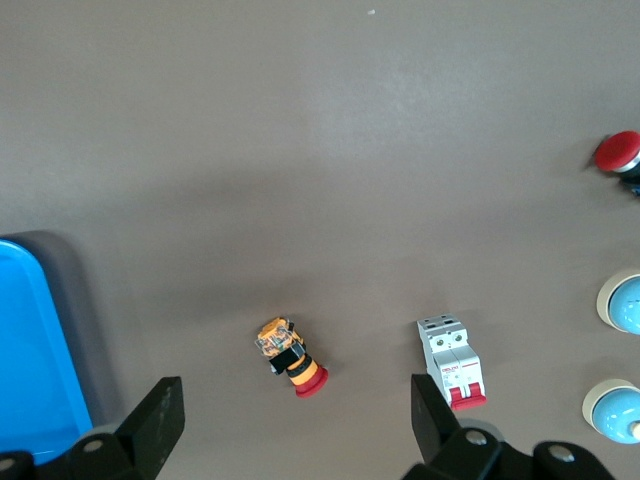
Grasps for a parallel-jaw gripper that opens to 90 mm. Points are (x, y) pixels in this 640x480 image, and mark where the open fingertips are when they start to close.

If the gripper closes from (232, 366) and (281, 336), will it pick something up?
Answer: No

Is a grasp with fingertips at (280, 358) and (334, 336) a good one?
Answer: No

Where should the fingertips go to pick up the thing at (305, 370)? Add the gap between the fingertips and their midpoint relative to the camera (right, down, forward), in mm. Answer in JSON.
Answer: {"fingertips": [[266, 367], [315, 336]], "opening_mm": 61, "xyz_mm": [-31, 112, 391]}

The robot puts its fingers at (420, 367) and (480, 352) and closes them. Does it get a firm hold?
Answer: Yes

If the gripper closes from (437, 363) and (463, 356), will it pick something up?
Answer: No

